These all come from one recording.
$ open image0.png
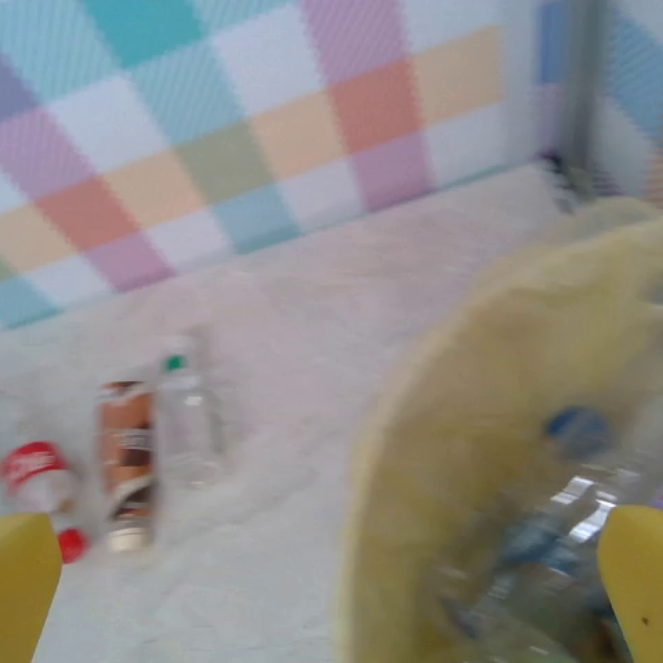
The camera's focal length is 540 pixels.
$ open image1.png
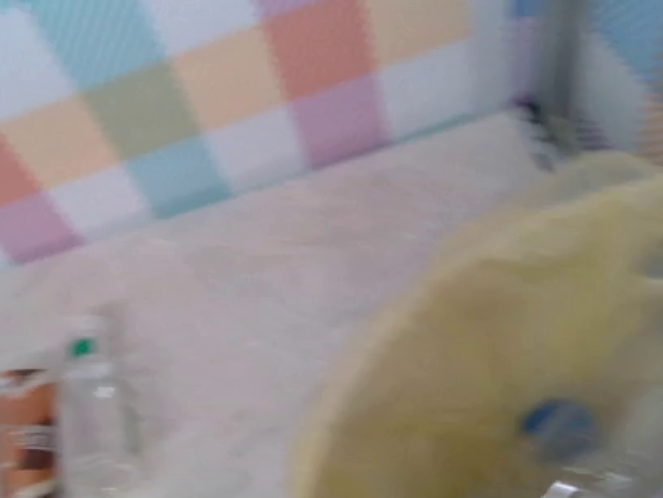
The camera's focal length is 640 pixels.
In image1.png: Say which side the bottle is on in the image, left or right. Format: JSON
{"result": "left"}
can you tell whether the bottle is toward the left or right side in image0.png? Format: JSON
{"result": "left"}
